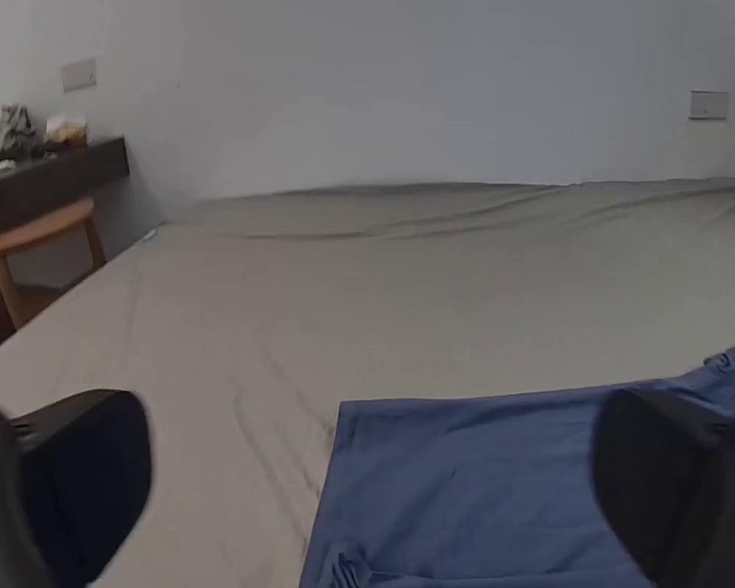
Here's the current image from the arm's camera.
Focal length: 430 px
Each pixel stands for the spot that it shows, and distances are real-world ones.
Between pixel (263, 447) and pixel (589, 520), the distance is 13.8 inches.
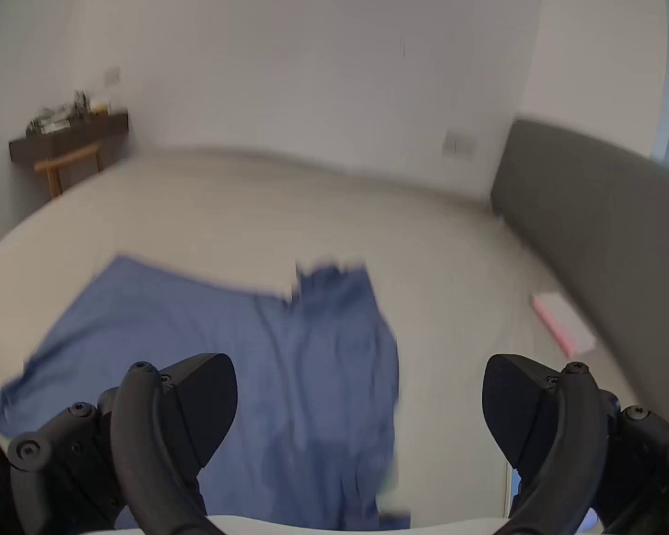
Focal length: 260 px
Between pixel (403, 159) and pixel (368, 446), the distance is 49.1 inches.
